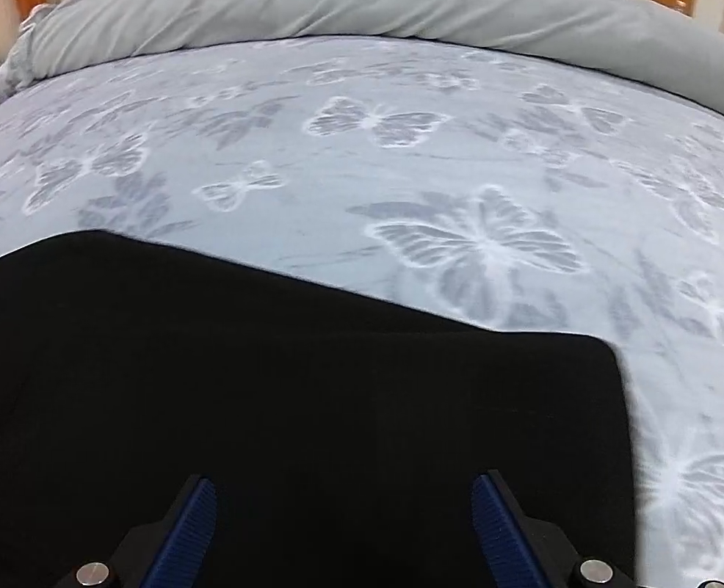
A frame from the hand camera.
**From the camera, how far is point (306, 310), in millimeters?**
220

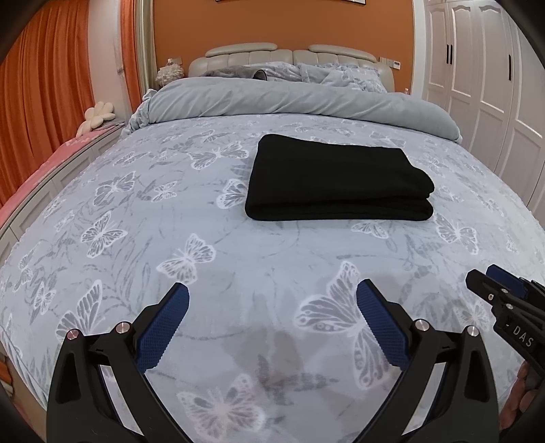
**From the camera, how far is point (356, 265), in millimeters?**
231

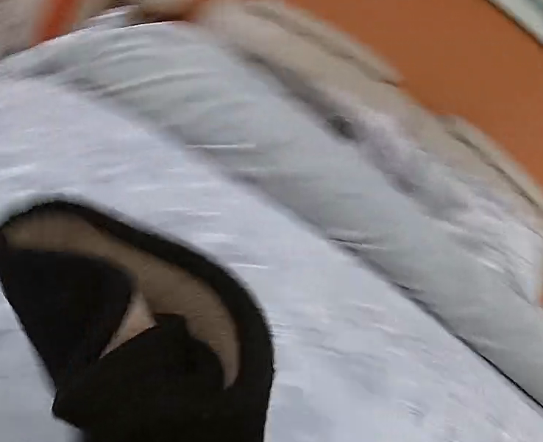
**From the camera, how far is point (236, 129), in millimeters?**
946

